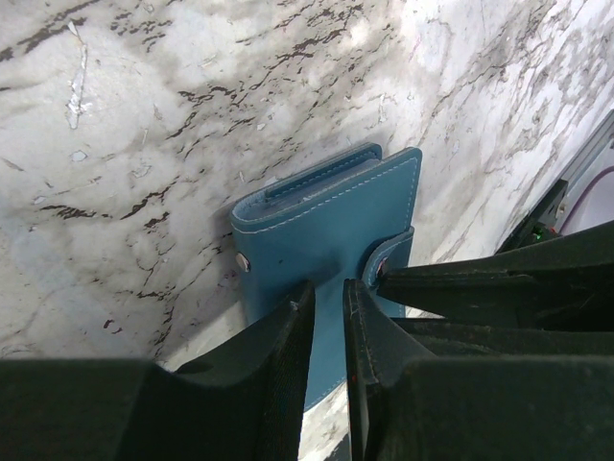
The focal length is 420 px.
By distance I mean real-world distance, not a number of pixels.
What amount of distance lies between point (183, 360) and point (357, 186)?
8.2 centimetres

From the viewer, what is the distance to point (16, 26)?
0.079m

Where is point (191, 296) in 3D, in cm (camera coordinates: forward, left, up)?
(13.3, 3.6, -2.1)

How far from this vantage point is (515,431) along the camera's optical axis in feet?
0.094

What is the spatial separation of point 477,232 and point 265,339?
26.3 centimetres

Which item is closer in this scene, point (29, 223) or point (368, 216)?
point (29, 223)

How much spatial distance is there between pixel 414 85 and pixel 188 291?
0.398 feet

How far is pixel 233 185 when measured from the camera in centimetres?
12.7

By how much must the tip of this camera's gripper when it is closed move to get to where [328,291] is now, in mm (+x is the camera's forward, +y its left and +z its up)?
(8, -1, -3)

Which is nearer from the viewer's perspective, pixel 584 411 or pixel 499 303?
pixel 584 411

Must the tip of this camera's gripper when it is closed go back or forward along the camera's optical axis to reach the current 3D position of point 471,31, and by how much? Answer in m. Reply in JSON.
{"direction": "forward", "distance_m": 0.037}

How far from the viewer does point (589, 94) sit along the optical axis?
15.35 inches

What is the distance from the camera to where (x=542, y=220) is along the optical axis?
42.4cm

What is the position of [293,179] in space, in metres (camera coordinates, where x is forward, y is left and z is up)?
(0.140, 0.004, 0.017)

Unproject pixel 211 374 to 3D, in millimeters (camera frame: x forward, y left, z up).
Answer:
(70, 16, -24)

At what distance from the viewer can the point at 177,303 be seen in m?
0.130

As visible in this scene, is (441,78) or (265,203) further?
(441,78)

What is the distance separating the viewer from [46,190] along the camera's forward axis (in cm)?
9.3

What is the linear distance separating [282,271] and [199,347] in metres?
0.041

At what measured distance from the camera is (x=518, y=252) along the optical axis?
0.147m

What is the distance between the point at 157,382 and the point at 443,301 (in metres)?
0.147

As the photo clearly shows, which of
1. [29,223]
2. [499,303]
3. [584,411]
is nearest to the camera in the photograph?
[584,411]

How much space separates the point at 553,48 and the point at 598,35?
0.111 m

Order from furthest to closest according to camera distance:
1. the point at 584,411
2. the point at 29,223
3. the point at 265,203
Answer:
1. the point at 265,203
2. the point at 29,223
3. the point at 584,411

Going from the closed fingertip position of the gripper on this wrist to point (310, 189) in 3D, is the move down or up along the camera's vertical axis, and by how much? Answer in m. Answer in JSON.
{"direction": "up", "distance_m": 0.034}

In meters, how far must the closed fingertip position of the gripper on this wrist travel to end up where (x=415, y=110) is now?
0.089

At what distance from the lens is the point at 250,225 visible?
120mm
